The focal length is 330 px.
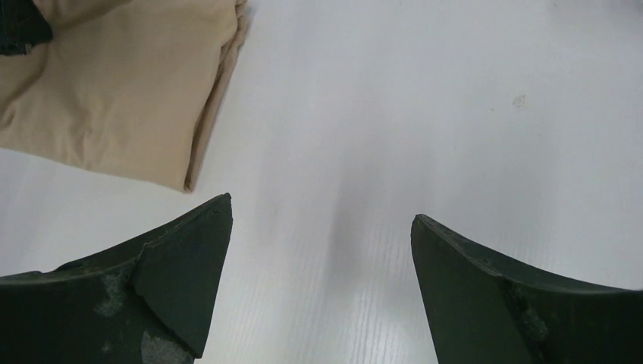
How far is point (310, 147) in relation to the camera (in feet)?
1.009

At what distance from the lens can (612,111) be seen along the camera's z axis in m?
0.243

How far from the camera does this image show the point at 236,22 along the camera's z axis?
0.347 metres

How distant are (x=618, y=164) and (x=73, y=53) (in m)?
0.494

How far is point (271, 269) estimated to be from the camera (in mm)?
289

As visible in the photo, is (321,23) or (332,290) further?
(321,23)

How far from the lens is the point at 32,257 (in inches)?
14.86

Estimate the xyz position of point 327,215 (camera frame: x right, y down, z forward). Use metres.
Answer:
(0.003, 0.028, 0.287)

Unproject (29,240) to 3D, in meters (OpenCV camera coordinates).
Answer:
(-0.349, 0.068, 0.385)

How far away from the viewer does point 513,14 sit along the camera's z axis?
0.927ft

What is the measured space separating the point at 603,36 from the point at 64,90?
493 millimetres

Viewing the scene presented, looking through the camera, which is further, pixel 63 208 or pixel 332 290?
pixel 63 208

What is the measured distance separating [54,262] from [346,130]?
358mm

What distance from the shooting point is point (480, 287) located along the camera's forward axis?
0.083 meters

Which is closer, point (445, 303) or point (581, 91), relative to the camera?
point (445, 303)

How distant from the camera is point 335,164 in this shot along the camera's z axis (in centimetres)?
29.6

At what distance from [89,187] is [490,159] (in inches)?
16.67

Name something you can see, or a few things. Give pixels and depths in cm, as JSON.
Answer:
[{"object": "beige t-shirt", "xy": [114, 92], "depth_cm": 32.7}]
